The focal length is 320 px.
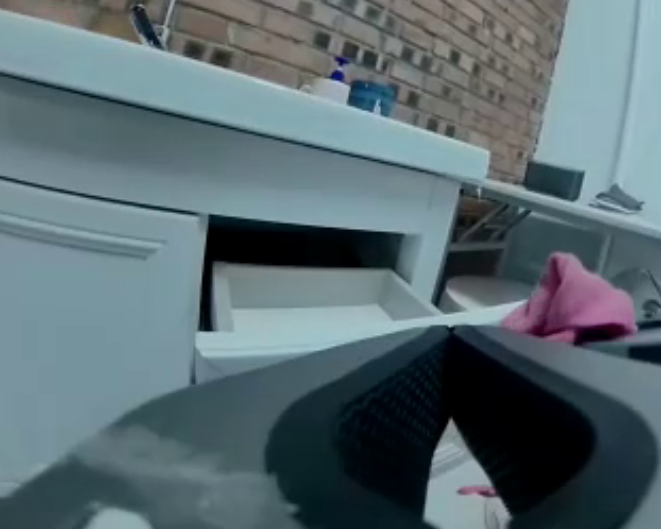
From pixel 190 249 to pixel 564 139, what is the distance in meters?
1.311

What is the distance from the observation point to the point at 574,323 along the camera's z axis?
13.6 cm

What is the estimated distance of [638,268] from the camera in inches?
24.03

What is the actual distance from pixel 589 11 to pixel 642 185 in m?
0.816

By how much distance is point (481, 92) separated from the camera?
898mm

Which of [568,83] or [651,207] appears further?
[568,83]

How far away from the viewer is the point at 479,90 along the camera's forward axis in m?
0.890

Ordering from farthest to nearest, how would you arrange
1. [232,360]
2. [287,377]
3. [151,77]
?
[151,77], [232,360], [287,377]

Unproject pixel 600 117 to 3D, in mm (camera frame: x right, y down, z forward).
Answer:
(990, -498, 818)

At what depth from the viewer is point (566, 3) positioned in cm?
81.6

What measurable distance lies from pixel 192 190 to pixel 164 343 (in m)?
0.187

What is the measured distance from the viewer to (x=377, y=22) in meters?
0.699

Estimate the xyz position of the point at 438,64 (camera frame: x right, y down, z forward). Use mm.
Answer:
(308, -604, 807)

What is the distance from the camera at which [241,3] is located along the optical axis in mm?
600

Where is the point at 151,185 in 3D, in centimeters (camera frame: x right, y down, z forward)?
(-18.3, -6.8, 32.1)

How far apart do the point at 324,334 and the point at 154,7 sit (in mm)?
777

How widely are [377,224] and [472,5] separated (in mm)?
914

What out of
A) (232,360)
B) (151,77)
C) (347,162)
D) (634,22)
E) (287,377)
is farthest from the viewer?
(634,22)

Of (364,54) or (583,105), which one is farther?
(583,105)

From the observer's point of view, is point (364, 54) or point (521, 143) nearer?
point (364, 54)

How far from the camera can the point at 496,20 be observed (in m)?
0.782

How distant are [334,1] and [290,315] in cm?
74.4

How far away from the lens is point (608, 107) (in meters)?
0.777
